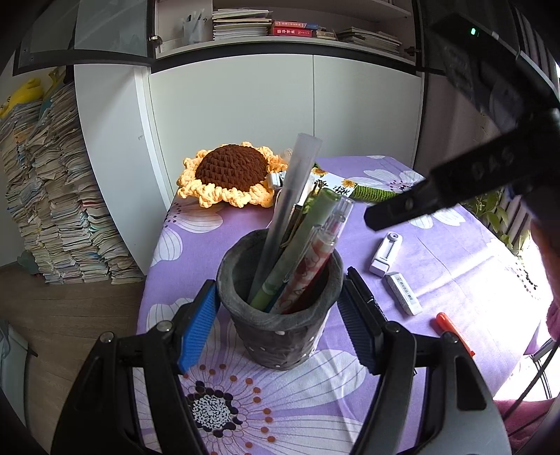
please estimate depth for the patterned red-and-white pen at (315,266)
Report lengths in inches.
4.0 inches

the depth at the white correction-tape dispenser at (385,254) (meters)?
0.238 meters

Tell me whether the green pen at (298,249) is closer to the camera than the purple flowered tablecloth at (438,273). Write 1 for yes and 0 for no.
1

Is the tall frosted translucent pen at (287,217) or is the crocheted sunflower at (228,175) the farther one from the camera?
The crocheted sunflower

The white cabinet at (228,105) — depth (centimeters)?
56.6 centimeters

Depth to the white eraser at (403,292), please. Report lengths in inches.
7.6 inches

